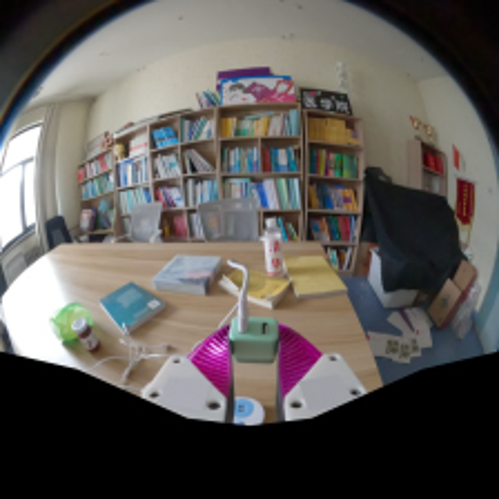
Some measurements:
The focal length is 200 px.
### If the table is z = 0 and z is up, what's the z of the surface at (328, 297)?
It's 0.000 metres up.

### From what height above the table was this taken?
It's 0.375 metres up.

